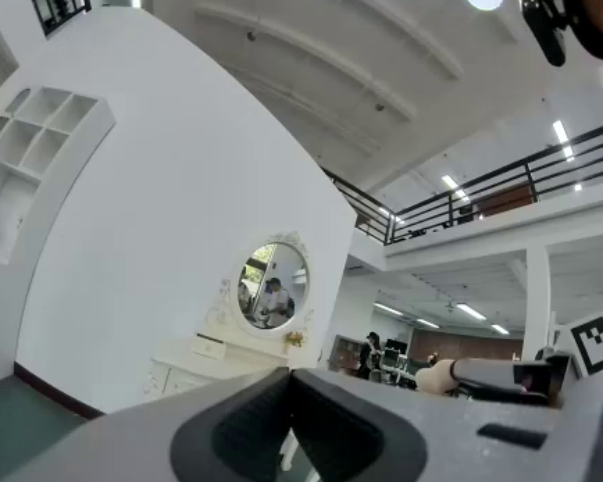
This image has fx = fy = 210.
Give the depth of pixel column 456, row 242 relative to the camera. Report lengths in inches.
121.4in

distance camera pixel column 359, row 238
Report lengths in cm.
399.3cm

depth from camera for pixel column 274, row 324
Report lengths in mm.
1261mm

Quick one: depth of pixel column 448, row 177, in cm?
560.2cm

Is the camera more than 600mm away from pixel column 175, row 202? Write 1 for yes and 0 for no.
1

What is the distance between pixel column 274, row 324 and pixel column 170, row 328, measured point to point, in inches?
25.3in

